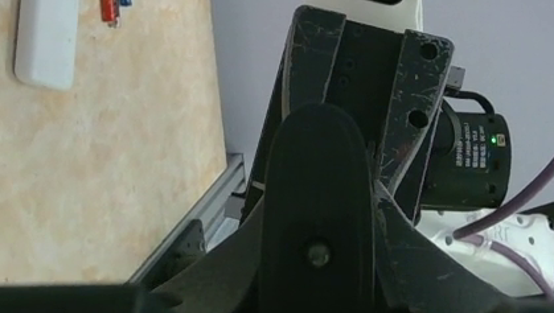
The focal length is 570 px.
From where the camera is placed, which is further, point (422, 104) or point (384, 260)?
point (422, 104)

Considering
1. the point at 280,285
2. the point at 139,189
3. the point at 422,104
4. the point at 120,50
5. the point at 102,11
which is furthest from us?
the point at 139,189

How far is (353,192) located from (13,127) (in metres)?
0.408

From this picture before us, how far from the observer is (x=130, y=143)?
1.990ft

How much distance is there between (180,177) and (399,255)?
0.646 m

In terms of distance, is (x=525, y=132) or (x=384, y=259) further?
(x=525, y=132)

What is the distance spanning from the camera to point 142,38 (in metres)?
0.626

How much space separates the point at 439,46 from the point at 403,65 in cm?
1.8

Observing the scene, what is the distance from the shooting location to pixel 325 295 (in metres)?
0.085

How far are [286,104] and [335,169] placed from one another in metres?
0.129

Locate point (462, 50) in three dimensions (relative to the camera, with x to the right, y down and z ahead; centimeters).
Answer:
(27.6, -15.8, 82.2)

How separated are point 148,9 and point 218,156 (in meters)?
0.290

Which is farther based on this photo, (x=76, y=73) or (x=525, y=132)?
(x=525, y=132)

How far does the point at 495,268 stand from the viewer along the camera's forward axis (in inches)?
17.18

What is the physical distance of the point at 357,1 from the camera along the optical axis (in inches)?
10.03

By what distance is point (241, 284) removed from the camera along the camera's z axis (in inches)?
3.46

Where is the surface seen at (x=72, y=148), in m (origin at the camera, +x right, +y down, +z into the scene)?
(-0.176, -0.008, 0.511)

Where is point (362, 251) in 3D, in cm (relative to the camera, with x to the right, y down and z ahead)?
(1.3, 1.4, 8.6)

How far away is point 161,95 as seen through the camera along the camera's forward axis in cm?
67.8

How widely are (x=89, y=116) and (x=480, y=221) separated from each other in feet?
1.154

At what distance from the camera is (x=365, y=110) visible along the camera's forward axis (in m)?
0.233

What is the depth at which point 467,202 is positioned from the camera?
32.3 centimetres

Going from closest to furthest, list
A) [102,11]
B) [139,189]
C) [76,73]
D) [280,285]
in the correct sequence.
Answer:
[280,285] → [76,73] → [102,11] → [139,189]
